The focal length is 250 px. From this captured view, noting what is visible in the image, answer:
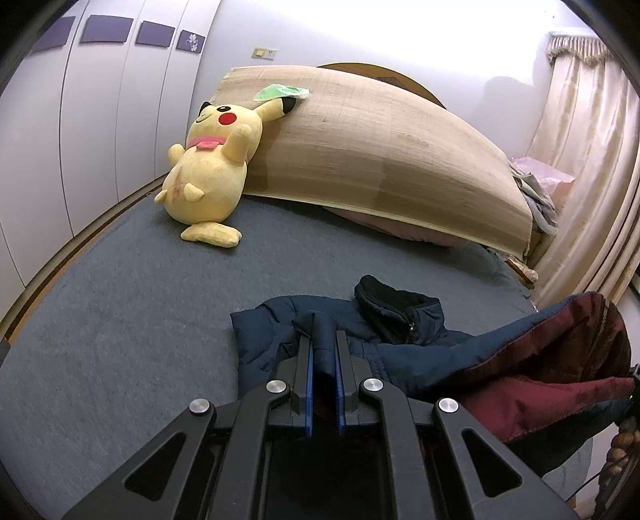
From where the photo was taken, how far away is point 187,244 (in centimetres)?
41.4

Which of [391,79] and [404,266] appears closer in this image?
[404,266]

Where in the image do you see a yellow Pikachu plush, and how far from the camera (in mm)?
(208, 176), 390 mm

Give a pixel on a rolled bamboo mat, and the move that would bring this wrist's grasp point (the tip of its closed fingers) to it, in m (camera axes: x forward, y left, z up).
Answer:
(380,152), offset (0.421, -0.154, 0.338)

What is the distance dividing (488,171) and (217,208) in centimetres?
79.4

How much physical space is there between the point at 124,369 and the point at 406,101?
952 millimetres

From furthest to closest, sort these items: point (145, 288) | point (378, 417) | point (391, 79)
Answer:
1. point (391, 79)
2. point (145, 288)
3. point (378, 417)

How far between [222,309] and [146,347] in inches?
5.03

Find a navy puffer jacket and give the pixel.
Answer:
(400, 340)

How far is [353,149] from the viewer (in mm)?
552

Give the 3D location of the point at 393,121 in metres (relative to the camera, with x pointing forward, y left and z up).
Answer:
(0.576, -0.212, 0.432)

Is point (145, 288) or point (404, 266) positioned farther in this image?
point (404, 266)

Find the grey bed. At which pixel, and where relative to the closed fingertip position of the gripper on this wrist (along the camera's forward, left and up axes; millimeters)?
[120,320], offset (120, 278, -33)

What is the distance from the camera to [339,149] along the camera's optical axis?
0.55 metres

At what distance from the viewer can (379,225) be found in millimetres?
687

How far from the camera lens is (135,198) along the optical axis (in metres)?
1.19

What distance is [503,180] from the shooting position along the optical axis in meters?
0.61

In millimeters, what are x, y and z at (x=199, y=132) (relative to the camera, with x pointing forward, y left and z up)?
(409, 256, 298)

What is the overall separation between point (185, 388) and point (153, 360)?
5.7 centimetres

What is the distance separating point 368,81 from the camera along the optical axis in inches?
24.39

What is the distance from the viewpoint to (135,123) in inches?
34.66
